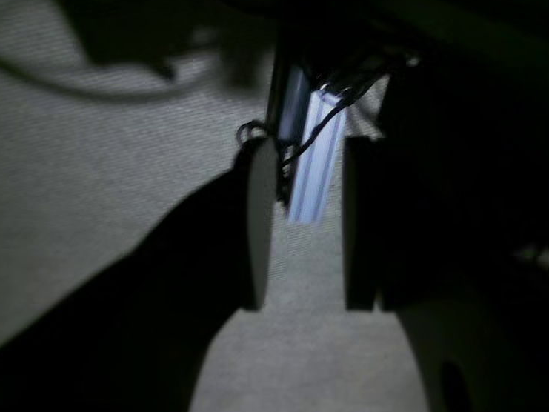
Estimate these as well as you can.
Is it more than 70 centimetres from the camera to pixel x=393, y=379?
Yes.

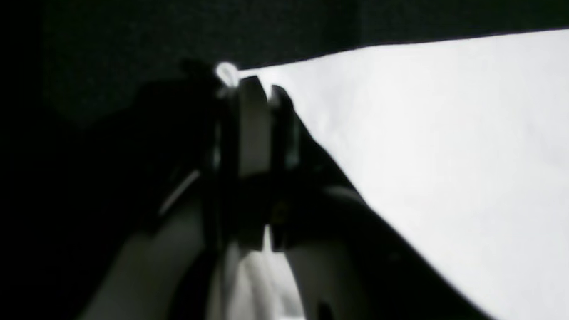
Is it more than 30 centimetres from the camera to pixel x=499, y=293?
No.

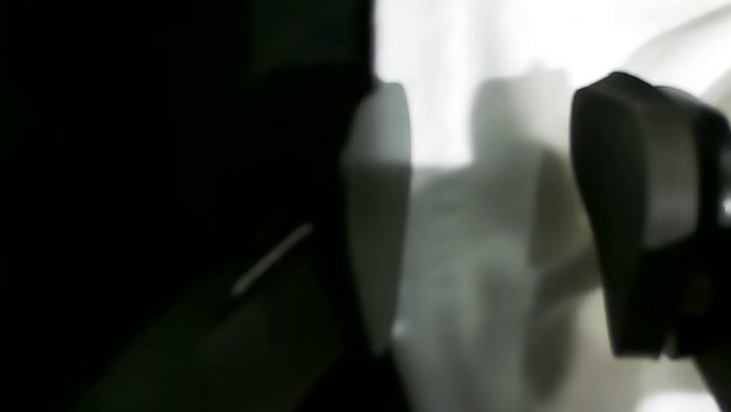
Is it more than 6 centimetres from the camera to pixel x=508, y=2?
Yes.

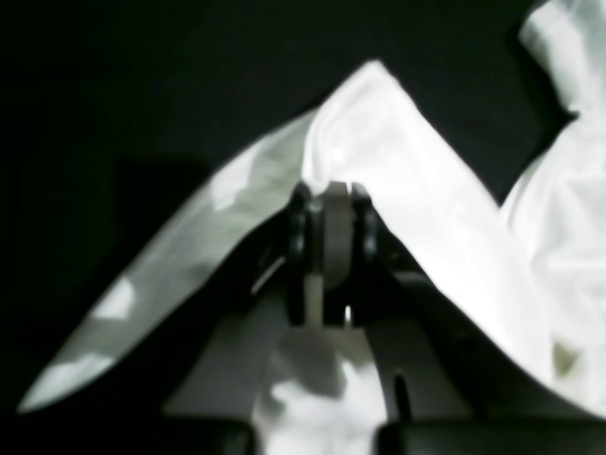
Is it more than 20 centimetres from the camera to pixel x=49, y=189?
No.

